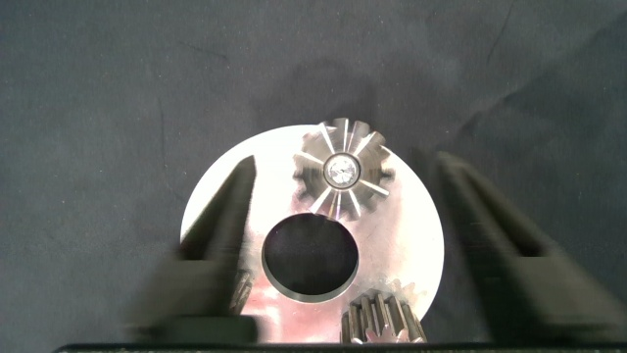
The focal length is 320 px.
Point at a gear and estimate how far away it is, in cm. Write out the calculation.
Position in the image: (340, 157)
Opposite edges: (332, 124), (354, 218)
Apparent size = sqrt((354 - 332)^2 + (218 - 124)^2) = 97 px
Real size: about 3.9 cm
Depth = focal length * real size / apparent size = 320 * 3.9 / 97 = 12.9 cm
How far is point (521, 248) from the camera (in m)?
0.080
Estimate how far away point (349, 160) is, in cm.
12.2
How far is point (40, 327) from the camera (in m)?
0.191
